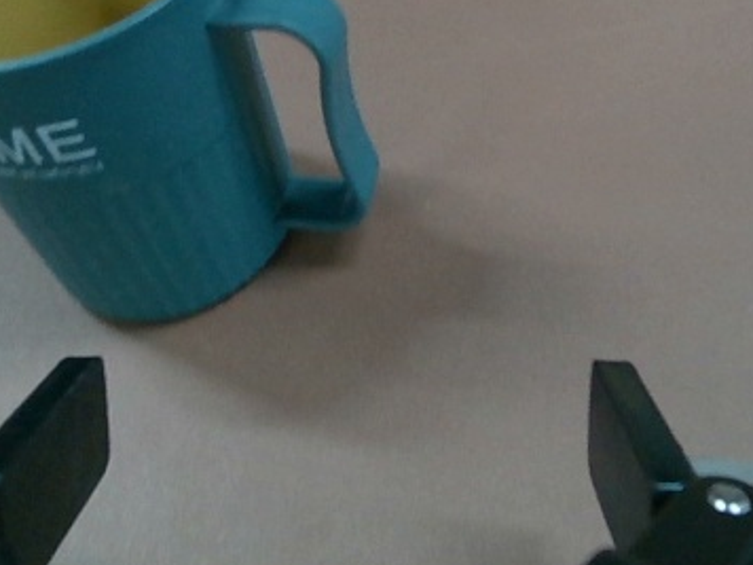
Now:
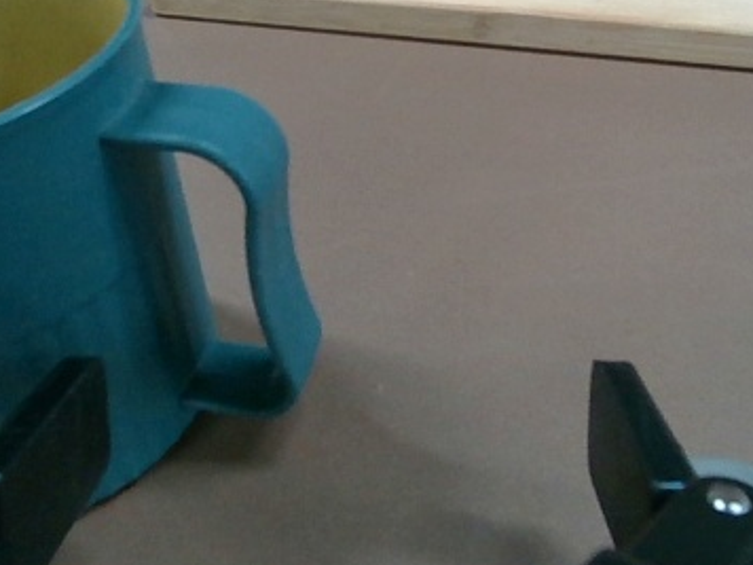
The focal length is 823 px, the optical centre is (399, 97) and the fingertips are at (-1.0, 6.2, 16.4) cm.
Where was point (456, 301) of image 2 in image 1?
[486, 134]
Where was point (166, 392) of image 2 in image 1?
[263, 216]
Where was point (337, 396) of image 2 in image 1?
[395, 211]
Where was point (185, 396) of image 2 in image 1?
[278, 218]
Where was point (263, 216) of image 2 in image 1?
[333, 76]
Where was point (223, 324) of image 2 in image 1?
[299, 166]
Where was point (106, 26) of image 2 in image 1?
out of view
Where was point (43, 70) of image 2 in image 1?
out of view
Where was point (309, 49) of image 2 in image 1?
out of view
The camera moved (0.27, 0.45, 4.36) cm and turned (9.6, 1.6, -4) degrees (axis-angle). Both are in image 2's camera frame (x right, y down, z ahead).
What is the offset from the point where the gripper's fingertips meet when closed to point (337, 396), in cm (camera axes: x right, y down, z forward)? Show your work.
Match in image 1: (395, 211)
Lens distortion: small
Without the rotation = (395, 211) rotated by (-9.6, -1.6, 4) degrees = (358, 355)
Shift in y = 355 − 396 = -41 px
Pixels from centre = 355 − 97 = 258 px
Depth = (focal length × move down − pixels from centre × move ahead) ÷ shift = (823 × 0.45 − 258 × 4.36) ÷ (-41) = (370.35 − 1124.88) ÷ (-41) = -754.53 ÷ (-41) = 18.4 cm
Right of the camera = (x − centre x) × depth ÷ focal length = (337 − 399) × 18.4 ÷ 823 = -1.4 cm
Down from the camera = (y − centre y) × depth ÷ focal length = (396 − 97) × 18.4 ÷ 823 = 6.7 cm
Offset = (right, down, depth) − fingertips = (-1.4, 6.7, 18.4) − (-1.0, 6.2, 16.4) = (-0.4, 0.5, 2.0) cm
Would the fingertips close on that exact spot? no
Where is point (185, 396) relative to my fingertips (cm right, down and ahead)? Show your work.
Match in image 1: (278, 218)
Lens distortion: small
Without the rotation = (278, 218) rotated by (-9.6, -1.6, 4) degrees = (236, 355)
Shift in x = 236 − 185 = 51 px
Pixels from centre = 236 − 399 = -163 px
Depth = (focal length × move right − pixels from centre × move ahead) ÷ shift = (823 × 0.27 − (-163) × 4.36) ÷ 51 = (222.21 − (-710.68)) ÷ 51 = 932.89 ÷ 51 = 18.3 cm
Right of the camera = (x − centre x) × depth ÷ focal length = (185 − 399) × 18.3 ÷ 823 = -4.8 cm
Down from the camera = (y − centre y) × depth ÷ focal length = (396 − 97) × 18.3 ÷ 823 = 6.6 cm
Offset = (right, down, depth) − fingertips = (-4.8, 6.6, 18.3) − (-1.0, 6.2, 16.4) = (-3.8, 0.4, 1.9) cm
Would the fingertips close on that exact spot? no
